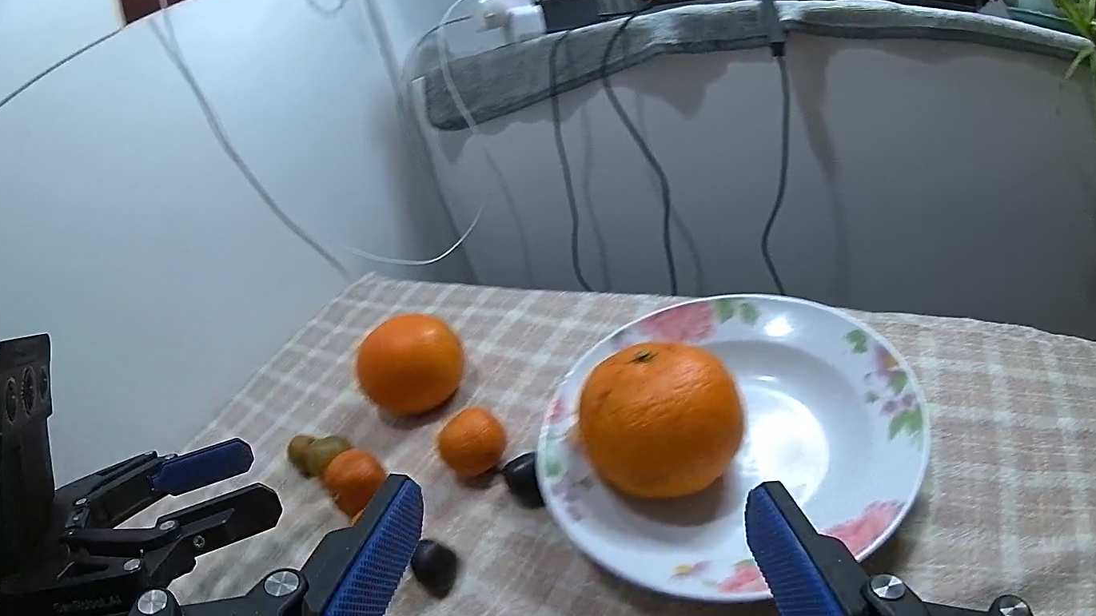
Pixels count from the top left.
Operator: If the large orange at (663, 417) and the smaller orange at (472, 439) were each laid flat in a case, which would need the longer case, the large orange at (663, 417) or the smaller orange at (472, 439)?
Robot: the large orange
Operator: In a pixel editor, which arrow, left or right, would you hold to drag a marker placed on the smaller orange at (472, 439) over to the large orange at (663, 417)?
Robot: right
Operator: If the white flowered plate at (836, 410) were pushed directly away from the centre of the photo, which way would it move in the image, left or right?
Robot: right
